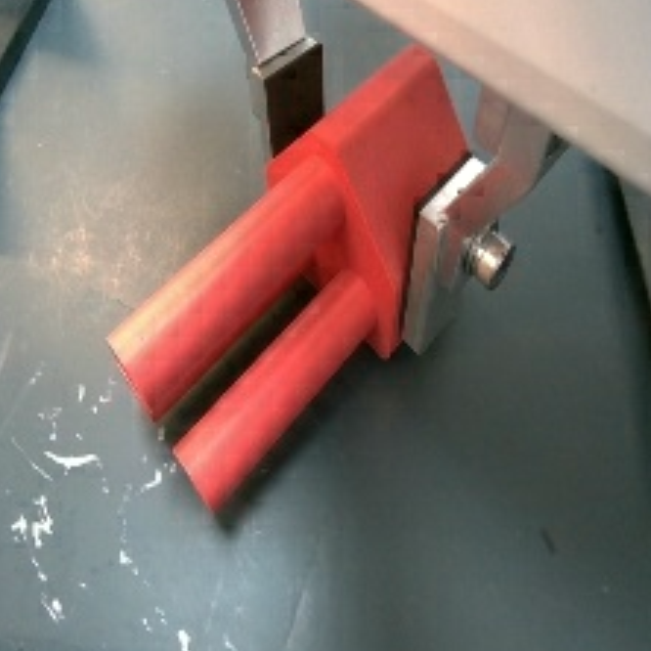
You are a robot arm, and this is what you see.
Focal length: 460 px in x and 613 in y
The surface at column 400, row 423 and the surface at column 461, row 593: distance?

Roughly 3.9 cm.

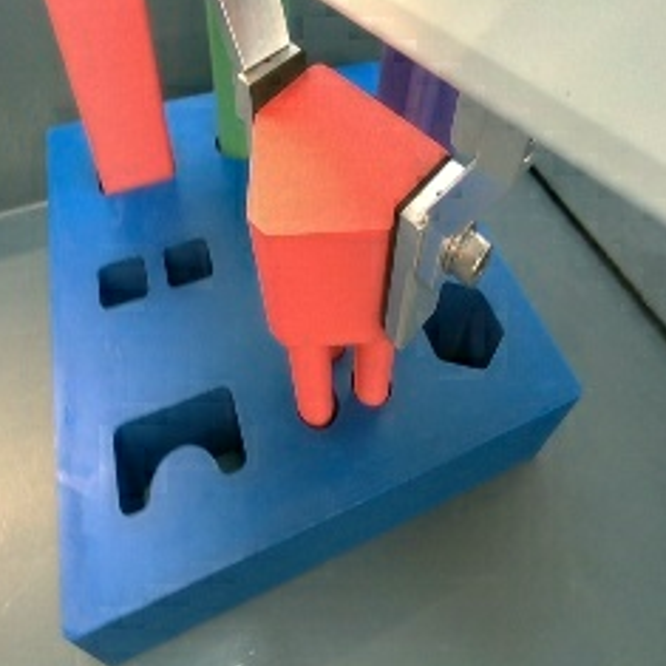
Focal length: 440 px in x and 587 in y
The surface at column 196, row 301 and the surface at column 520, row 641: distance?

Roughly 19.4 cm.

